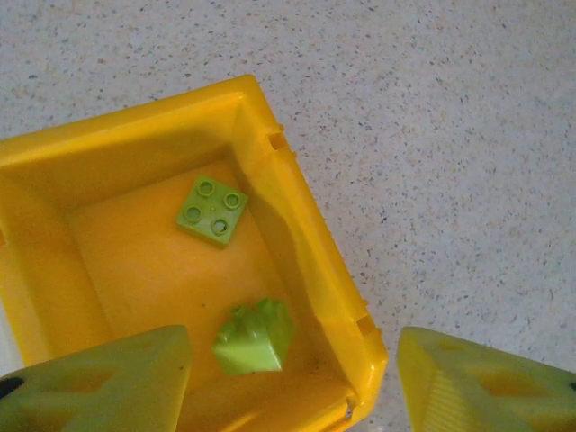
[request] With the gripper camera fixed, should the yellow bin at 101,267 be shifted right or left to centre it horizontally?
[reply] right
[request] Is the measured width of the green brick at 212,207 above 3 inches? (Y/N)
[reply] N
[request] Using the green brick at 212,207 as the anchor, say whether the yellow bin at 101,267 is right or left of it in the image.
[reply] left
